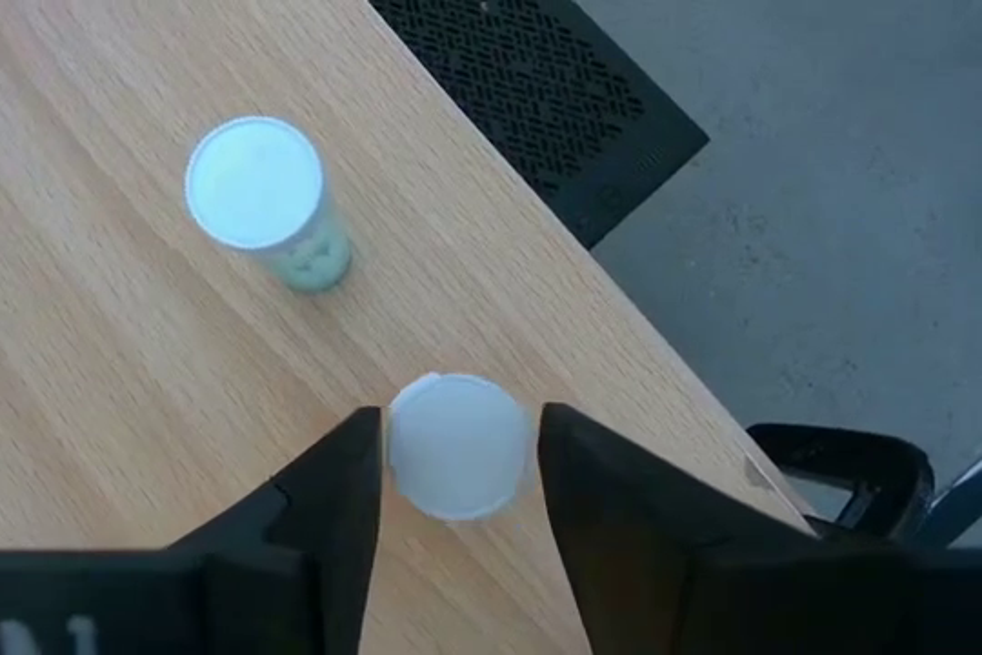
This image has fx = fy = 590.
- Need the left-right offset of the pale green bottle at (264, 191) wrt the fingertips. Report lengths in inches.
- That's 1.5 inches to the left.
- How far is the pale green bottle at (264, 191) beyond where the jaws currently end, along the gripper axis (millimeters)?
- Something like 17 millimeters.
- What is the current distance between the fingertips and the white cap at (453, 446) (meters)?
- Estimated at 0.006 meters.
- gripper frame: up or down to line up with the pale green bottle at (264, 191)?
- Shift up.
